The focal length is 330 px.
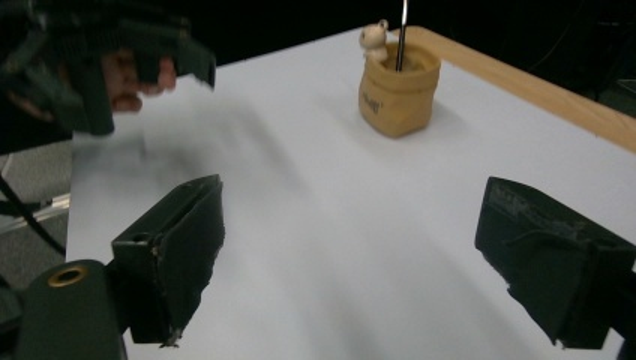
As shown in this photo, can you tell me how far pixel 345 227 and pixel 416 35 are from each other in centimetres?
47.2

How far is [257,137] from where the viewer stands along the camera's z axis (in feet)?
1.232

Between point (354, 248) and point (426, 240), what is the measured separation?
58 millimetres

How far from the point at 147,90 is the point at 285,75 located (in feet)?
0.774

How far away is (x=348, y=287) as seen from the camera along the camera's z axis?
0.776 feet

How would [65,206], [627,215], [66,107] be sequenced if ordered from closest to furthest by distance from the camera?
[66,107]
[627,215]
[65,206]

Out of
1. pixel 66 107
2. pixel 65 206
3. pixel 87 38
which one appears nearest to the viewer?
pixel 66 107

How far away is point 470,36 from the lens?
1.449m

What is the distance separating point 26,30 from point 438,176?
1.079ft

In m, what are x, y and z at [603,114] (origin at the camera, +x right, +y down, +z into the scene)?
(0.346, -0.078, 0.391)

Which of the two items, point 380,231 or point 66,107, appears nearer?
point 66,107

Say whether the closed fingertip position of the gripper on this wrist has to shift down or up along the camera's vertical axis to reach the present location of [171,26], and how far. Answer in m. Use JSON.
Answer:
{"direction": "up", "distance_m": 0.124}

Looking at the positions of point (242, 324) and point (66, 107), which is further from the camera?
point (242, 324)

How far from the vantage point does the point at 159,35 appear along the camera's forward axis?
9.28 inches

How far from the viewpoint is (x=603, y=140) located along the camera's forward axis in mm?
330

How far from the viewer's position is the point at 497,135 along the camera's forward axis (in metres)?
0.347

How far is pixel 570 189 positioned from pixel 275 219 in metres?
0.263

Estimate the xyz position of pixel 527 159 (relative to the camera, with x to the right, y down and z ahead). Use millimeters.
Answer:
(205, -19, 317)

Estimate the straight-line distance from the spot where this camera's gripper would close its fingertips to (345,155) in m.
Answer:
0.232

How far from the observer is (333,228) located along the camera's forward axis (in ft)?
0.903

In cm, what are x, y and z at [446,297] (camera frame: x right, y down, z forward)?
(8.9, 8.2, 22.5)

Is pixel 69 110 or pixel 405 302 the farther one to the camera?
pixel 405 302

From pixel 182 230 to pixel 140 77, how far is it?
24.7 centimetres

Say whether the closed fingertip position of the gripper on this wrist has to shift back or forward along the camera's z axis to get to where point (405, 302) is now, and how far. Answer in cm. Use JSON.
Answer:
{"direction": "forward", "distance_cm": 11.3}

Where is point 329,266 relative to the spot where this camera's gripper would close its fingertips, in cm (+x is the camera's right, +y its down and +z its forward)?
(0.0, 6.0, 13.8)

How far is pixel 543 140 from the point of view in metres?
0.336

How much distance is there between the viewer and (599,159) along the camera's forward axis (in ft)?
1.019
